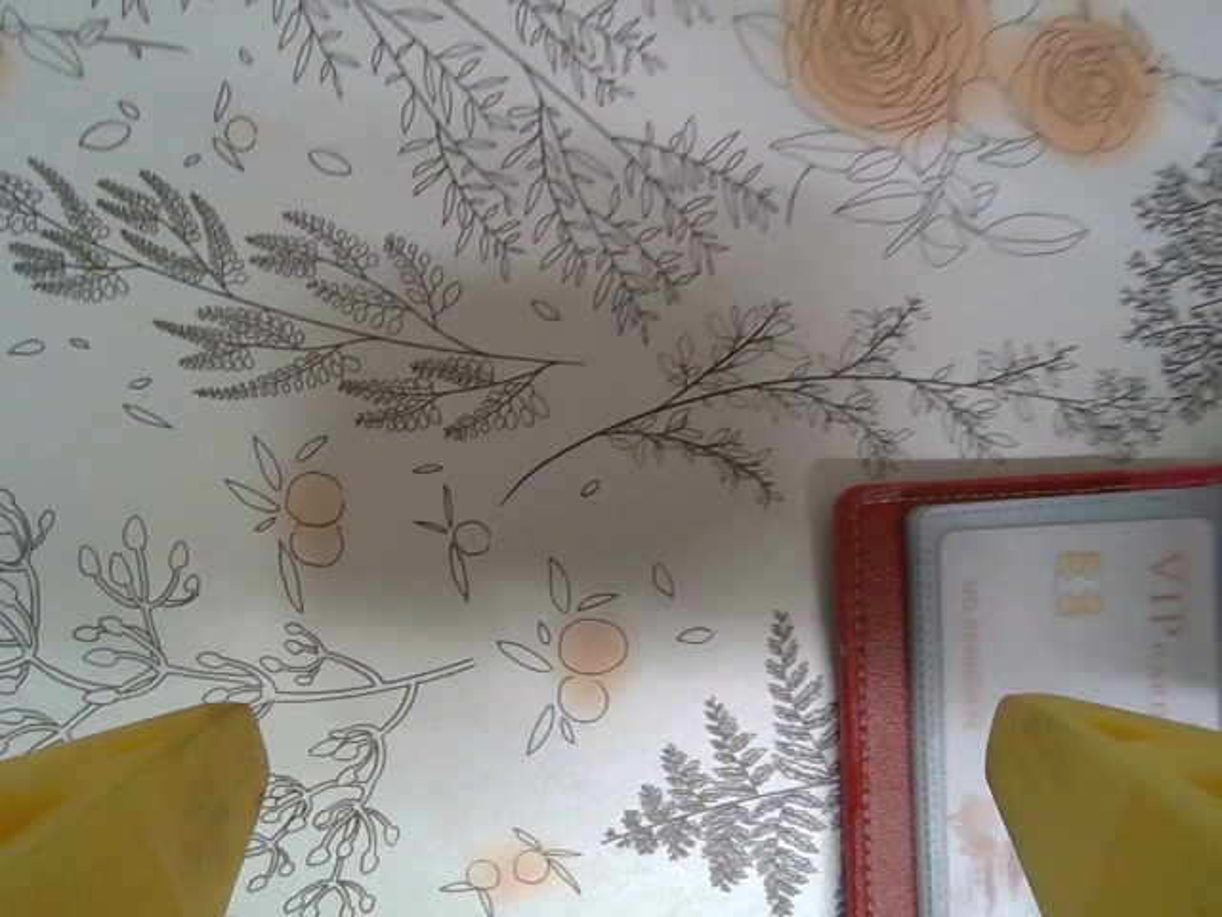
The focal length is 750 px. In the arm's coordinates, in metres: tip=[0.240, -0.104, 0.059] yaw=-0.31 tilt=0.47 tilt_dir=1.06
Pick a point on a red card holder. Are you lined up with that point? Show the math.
Red card holder: pixel (871, 511)
Going straight down, the gripper lands at: (604, 645)
Gap right in the picture ≈ 0.050 m
Gap up in the picture ≈ 0.024 m
Picture right, in the arm's axes = (cos(yaw), sin(yaw)) = (cos(-0.31), sin(-0.31)) = (0.952, -0.305)
Picture up, in the arm's axes = (-sin(yaw), cos(yaw)) = (0.305, 0.952)
Move = gap right × picture right + gap up × picture up = 0.050 × (0.952, -0.305) + 0.024 × (0.305, 0.952) = (0.055, 0.008) m
Goal = tip + move = (0.240, -0.104) + (0.055, 0.008) = (0.295, -0.096) m
Distance to move = √(0.055² + 0.008²) = 0.056 m
Lined up (within 0.02 m)? 0.056 ≥ 0.02, so no
